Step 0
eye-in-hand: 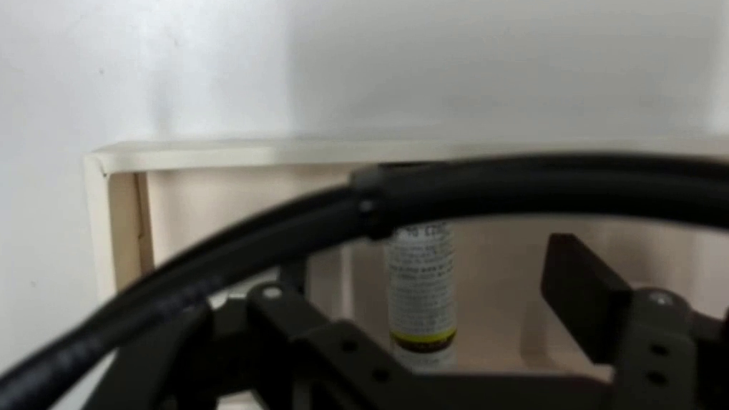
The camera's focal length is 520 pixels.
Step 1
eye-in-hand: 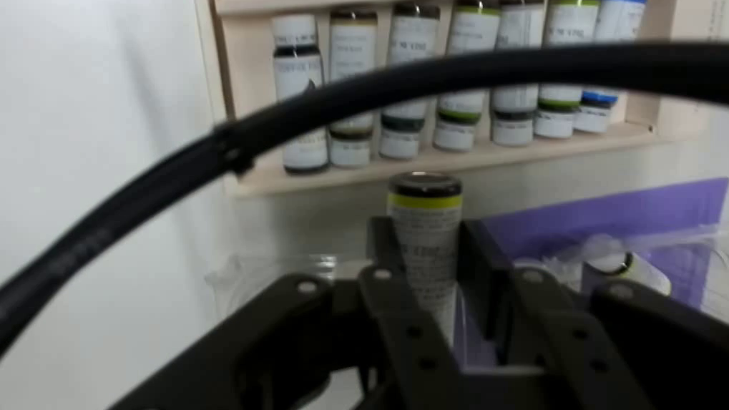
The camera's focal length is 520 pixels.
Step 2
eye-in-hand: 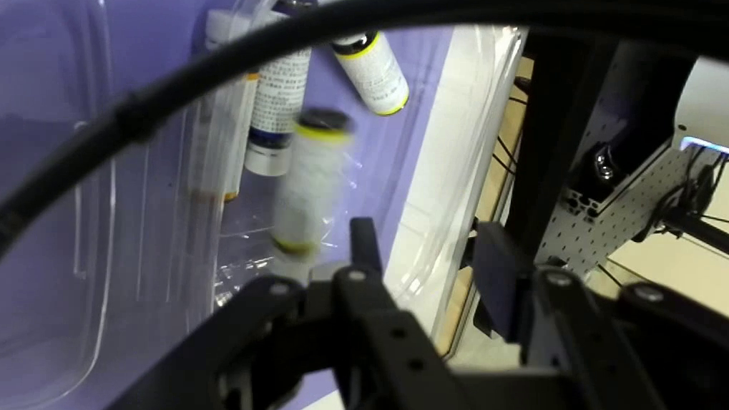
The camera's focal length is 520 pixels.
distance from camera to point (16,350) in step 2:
0.21 m
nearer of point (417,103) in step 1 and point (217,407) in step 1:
point (217,407) in step 1
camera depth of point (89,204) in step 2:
0.20 m
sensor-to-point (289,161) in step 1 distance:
0.27 m
